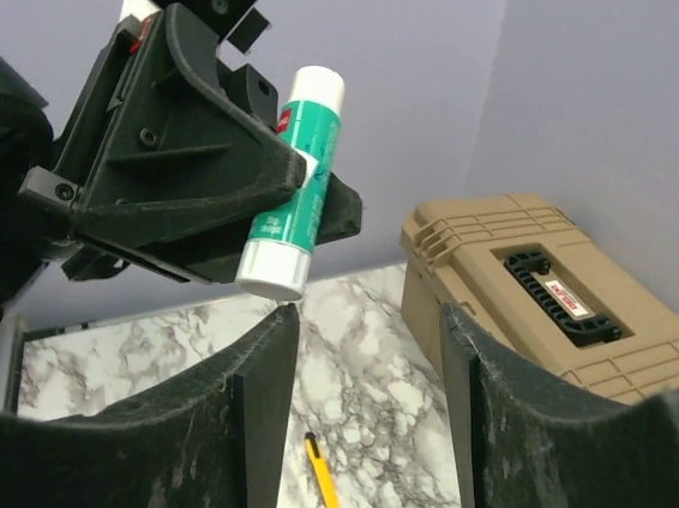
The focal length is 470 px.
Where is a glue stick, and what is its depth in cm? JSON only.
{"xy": [276, 259], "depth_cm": 12.9}
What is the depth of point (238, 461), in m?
0.09
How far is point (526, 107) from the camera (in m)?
0.74
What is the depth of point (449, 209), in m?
0.64
